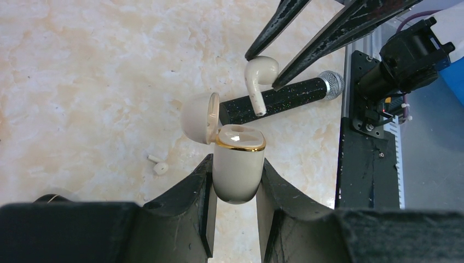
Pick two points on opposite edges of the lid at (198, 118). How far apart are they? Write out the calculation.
True span ≈ 2.2 cm
Edge pixels: (198, 142), (200, 94)
Span in pixels = sqrt((200 - 198)^2 + (142 - 94)^2) = 48 px
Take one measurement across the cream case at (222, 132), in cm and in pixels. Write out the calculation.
True span ≈ 5.0 cm
Edge pixels: (202, 94), (255, 193)
Span in pixels = sqrt((255 - 202)^2 + (193 - 94)^2) = 112 px
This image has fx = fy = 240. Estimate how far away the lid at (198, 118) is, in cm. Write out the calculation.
Distance = focal length * true span / span in pixels = 240 * 2.2 / 48 = 11.0 cm
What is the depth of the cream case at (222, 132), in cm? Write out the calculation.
Distance = focal length * true span / span in pixels = 240 * 5.0 / 112 = 10.7 cm
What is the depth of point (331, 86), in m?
0.39
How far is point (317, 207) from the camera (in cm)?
7.3
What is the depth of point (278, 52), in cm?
44.8
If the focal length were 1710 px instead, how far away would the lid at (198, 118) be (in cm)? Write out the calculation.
Distance = focal length * true span / span in pixels = 1710 * 2.2 / 48 = 78.4 cm
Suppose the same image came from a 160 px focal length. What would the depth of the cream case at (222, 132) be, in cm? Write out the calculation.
Distance = focal length * true span / span in pixels = 160 * 5.0 / 112 = 7.1 cm
